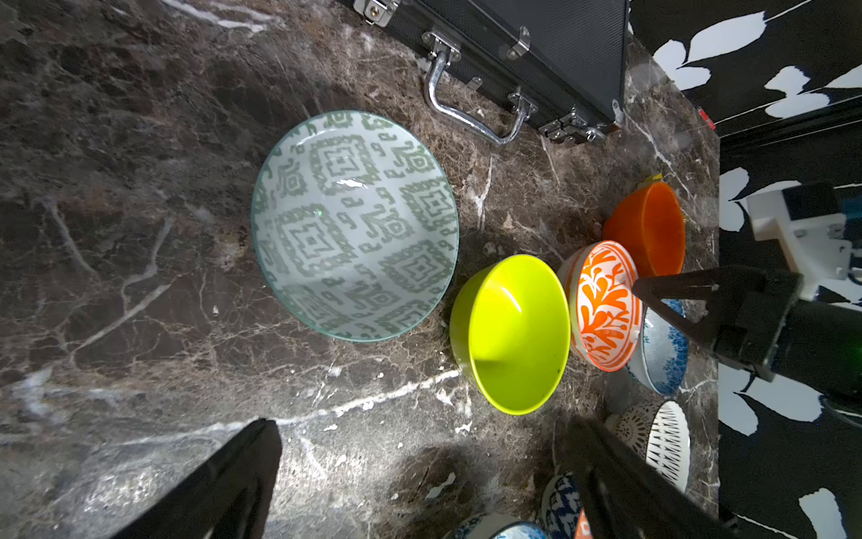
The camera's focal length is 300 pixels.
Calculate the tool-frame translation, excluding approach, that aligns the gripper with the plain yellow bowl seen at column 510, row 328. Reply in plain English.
It's 8.0 cm to the right and 9.0 cm down in the gripper's frame.
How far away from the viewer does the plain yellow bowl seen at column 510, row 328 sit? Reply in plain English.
Roughly 27.9 cm.
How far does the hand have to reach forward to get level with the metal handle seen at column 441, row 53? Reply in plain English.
That'd be 21.6 cm.
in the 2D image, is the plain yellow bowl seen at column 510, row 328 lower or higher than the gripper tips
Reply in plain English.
The plain yellow bowl seen at column 510, row 328 is higher in the 2D image.
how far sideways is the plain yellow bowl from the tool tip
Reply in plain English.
8.0 cm to the right, more or less.
